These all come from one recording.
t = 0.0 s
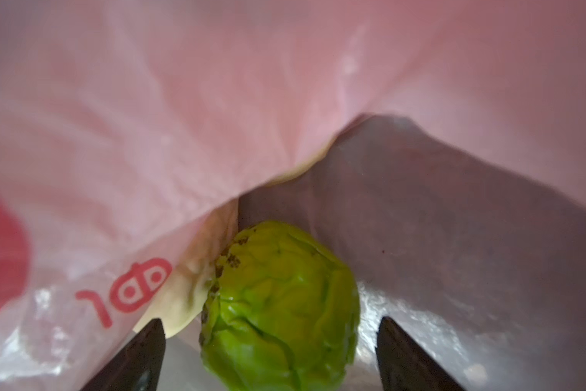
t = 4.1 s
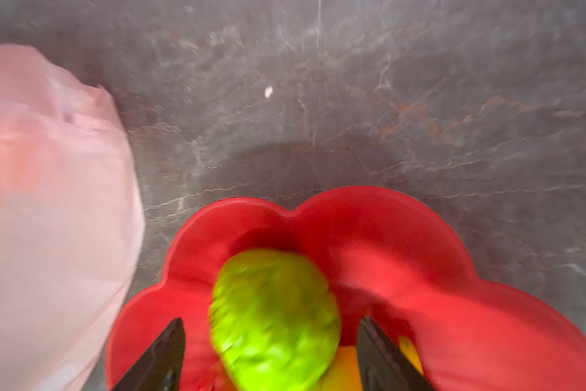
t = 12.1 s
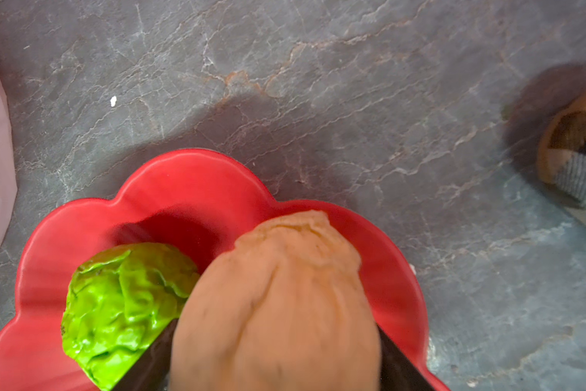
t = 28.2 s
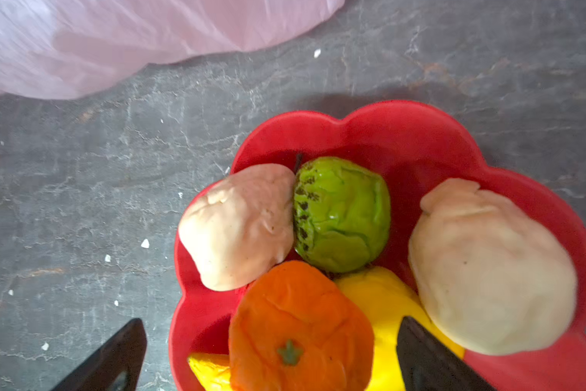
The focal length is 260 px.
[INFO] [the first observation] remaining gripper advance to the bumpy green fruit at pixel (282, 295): 10 mm
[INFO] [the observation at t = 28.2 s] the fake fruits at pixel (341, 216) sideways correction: 45 mm right
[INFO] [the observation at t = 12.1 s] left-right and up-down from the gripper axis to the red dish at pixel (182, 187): 44 mm left, then 25 mm up
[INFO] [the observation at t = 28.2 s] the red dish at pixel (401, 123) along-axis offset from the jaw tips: 109 mm
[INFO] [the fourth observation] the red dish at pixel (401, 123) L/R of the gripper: right
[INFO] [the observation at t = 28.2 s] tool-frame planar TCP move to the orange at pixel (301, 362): 15 mm right, then 19 mm down
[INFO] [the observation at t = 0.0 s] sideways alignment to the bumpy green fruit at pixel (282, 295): 7 mm right
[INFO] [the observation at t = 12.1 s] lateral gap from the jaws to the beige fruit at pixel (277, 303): 4 mm right
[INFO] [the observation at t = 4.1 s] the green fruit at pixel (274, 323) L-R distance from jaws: 4 mm right
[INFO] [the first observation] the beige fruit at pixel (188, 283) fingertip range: 43 mm
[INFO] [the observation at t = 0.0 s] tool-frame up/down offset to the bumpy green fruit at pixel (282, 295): 8 mm up
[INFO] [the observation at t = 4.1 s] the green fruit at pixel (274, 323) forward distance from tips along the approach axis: 18 mm
